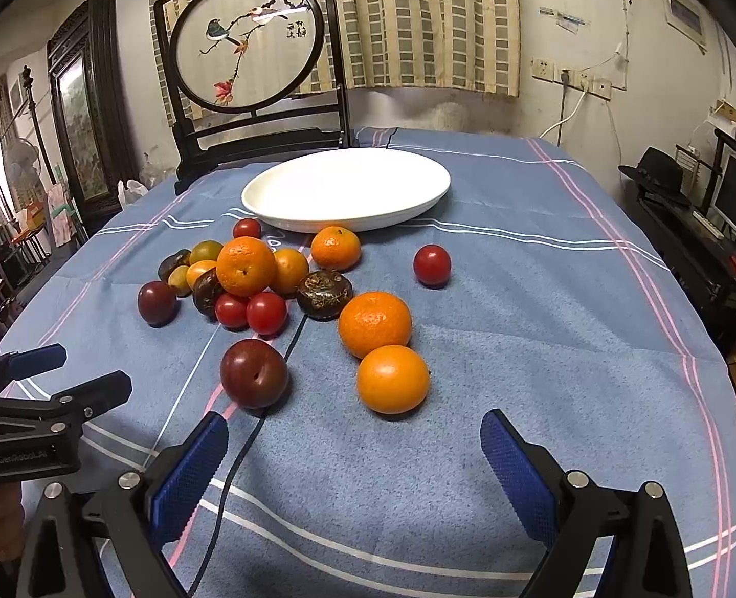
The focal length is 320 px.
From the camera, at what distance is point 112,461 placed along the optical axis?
0.139 m

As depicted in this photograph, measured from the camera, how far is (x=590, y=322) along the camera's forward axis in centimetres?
20.3

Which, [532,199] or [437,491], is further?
[532,199]

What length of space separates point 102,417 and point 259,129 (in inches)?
52.26

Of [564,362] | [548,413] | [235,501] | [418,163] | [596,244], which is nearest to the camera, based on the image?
[235,501]

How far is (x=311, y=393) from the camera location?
0.600 ft

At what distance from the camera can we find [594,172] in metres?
0.964

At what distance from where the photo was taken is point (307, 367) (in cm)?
19.8

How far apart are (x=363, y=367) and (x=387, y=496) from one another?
0.069 m

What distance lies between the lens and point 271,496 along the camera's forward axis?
134 millimetres

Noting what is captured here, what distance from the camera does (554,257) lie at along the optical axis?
0.273 metres

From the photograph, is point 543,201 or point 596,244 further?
point 543,201

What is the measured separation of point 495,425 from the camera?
0.101m

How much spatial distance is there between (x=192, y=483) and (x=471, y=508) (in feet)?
0.415

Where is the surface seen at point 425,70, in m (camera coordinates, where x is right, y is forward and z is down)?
(0.204, 0.871, -0.798)

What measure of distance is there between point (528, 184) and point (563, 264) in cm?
21.5

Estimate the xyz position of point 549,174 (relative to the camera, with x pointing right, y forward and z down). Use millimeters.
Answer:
(308, 444, -217)

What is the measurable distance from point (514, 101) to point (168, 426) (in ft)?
4.280

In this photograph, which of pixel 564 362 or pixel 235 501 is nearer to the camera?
pixel 235 501

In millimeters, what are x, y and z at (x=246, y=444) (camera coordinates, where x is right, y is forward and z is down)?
(-69, 157, 82)

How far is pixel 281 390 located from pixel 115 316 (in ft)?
0.774

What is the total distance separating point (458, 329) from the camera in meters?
0.215

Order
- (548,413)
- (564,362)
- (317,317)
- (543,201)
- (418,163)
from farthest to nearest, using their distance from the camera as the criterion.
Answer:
(418,163) → (543,201) → (317,317) → (564,362) → (548,413)
